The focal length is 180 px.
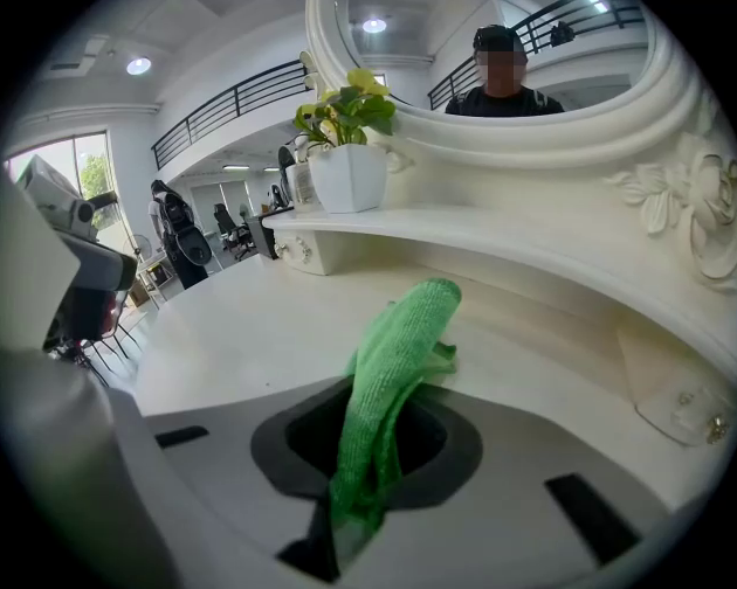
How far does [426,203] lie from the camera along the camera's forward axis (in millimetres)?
203

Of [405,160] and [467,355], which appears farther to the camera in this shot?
[405,160]

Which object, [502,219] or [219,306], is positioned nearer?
[502,219]

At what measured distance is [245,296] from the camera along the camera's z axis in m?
0.247

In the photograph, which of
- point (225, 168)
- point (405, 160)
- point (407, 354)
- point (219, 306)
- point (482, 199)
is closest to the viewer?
point (407, 354)

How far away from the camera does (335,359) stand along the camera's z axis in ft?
0.466

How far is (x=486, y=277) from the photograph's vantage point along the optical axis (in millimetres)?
201

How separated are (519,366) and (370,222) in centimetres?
17.2

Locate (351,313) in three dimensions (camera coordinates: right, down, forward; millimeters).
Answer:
(-18, 21, 188)

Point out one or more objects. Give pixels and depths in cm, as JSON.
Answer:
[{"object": "cloth", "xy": [394, 345], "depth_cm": 7.4}]

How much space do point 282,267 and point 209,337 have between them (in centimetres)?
18.5

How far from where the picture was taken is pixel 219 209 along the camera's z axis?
7.756ft

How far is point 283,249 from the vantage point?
0.277m

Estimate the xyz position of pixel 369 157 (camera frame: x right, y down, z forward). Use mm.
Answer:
(1, -139, 151)

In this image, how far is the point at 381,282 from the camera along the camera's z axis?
0.235m

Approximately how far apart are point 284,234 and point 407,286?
212 millimetres

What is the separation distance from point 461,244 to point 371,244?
0.214 m

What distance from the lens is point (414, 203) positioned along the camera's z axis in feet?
0.684
